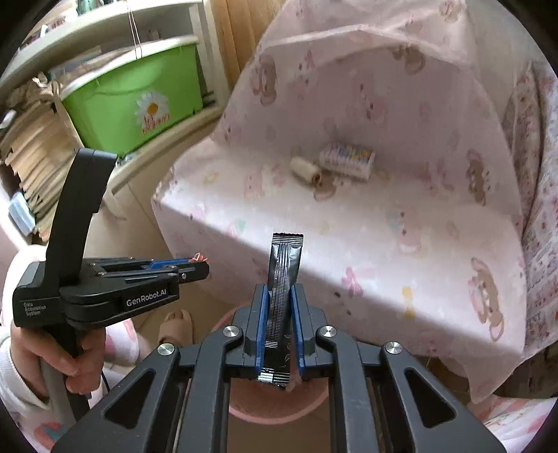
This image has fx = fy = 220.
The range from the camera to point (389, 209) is 0.236 metres.
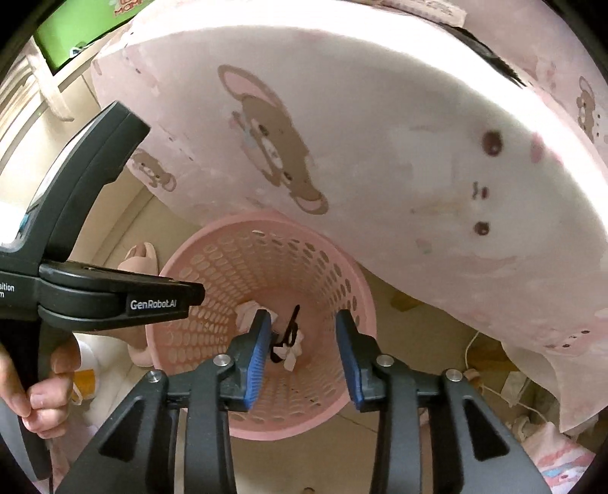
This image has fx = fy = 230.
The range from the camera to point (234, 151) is 0.128 metres.
